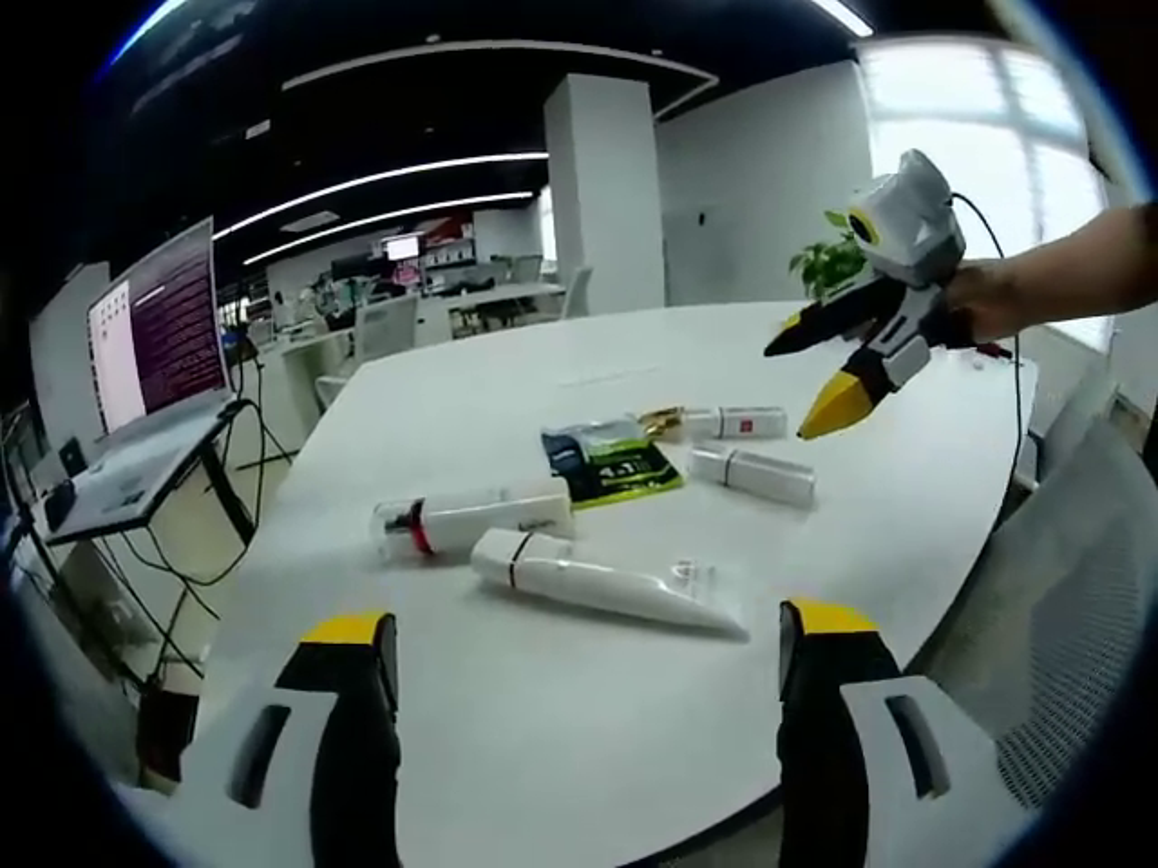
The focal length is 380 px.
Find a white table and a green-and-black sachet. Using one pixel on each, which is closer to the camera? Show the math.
White table: pixel (543, 724), depth: about 16.1 cm
Green-and-black sachet: pixel (612, 462), depth: about 39.2 cm
Compare the depths: 16.1 < 39.2
Answer: white table
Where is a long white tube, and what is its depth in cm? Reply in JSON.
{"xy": [607, 583], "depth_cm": 22.7}
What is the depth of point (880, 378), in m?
0.17
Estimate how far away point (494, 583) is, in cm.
26.1
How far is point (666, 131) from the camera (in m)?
3.28
